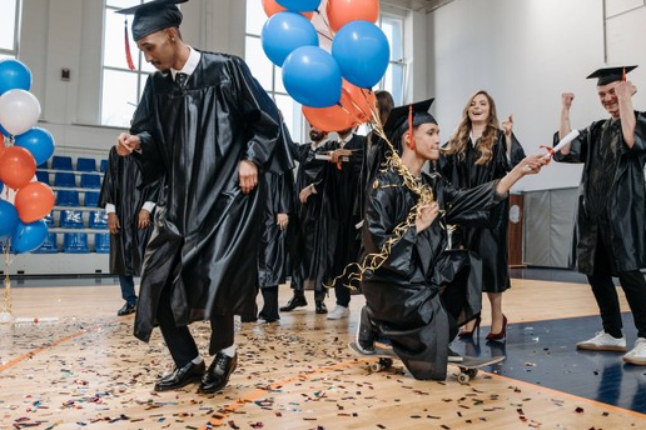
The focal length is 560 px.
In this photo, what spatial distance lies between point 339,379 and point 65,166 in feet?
32.9

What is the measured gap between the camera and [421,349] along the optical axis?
2662 mm

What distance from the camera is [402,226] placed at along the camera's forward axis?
278 centimetres

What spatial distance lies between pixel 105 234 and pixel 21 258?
58.5 inches

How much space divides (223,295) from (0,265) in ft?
30.2

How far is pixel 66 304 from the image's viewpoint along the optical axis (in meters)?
5.86

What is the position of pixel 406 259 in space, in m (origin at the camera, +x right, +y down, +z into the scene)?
(0.40, 0.21, 2.68)

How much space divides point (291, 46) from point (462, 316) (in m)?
2.08

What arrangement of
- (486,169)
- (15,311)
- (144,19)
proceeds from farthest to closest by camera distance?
(15,311) > (486,169) > (144,19)

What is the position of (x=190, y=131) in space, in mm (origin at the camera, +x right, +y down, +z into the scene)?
(-573, -362, 2471)

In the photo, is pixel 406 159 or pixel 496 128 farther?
pixel 496 128

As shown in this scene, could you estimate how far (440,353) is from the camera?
8.63 ft

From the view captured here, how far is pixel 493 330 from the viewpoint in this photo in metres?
3.69

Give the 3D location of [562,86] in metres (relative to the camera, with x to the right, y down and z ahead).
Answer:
(5.35, -2.86, 12.38)

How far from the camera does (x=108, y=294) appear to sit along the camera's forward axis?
22.9 ft

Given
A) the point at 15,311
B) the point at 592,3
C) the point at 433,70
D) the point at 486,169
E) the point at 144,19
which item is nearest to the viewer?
the point at 144,19

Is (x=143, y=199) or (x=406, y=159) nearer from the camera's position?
(x=406, y=159)

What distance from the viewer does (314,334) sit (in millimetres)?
4056

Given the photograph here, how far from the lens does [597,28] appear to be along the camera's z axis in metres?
11.7

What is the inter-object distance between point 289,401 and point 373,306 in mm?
707

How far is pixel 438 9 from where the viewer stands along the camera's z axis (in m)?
16.0

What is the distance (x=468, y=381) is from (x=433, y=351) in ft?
0.78

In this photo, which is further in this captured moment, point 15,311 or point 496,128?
point 15,311
